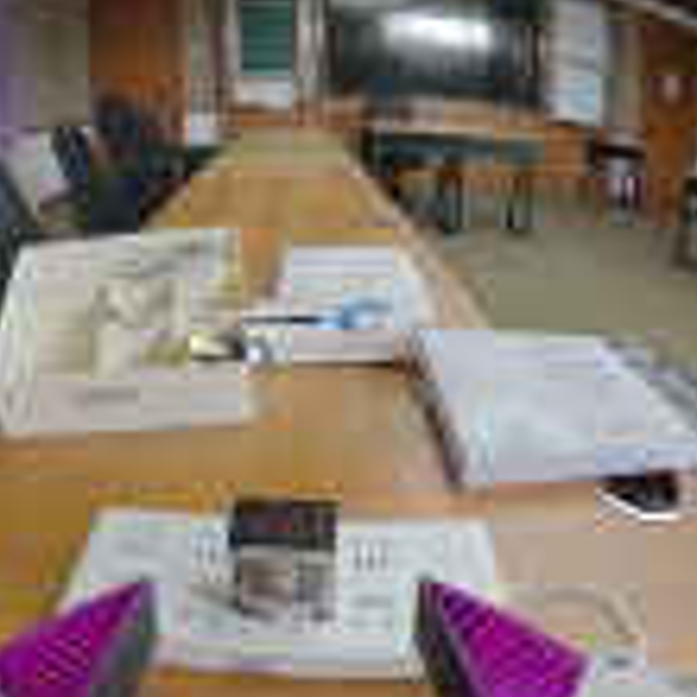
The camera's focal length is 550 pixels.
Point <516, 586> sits two hundred eighty-seven millimetres from the camera.
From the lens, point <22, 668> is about eighty-three millimetres away.
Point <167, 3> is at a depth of four thousand three hundred eighty-nine millimetres.
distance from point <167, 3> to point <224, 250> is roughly five thousand three hundred fourteen millimetres
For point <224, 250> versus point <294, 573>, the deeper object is point <224, 250>.
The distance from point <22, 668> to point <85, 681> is fourteen millimetres.
